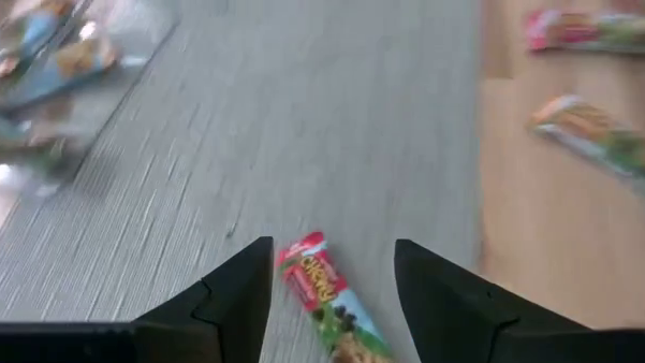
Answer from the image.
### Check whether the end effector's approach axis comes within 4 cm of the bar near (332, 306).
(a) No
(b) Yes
(a) No

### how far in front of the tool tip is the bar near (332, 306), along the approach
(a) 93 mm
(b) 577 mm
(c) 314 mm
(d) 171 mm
(a) 93 mm

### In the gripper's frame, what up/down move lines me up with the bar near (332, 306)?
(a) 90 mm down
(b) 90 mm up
(a) 90 mm down

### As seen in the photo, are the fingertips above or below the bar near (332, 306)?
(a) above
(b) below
(a) above

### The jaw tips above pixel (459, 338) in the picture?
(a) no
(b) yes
(b) yes

